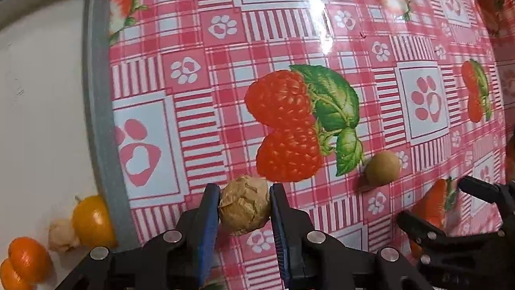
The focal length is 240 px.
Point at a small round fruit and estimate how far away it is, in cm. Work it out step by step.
Position in the image: (244, 206)
Endpoints: (241, 176), (247, 233)
Apparent size = √((247 − 241)² + (233 − 176)²) = 57 px
Actual size ≈ 2.7 cm
Depth = focal length × actual size / apparent size = 240 × 2.7 / 57 = 11.4 cm
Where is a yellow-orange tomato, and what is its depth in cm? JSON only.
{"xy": [92, 219], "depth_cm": 11.3}
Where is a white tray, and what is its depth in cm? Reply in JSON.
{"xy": [100, 79], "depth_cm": 12.7}
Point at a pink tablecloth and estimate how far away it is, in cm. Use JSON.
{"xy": [274, 24], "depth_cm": 16.4}
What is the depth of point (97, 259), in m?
0.059
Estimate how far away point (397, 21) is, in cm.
18.1
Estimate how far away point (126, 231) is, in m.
0.125
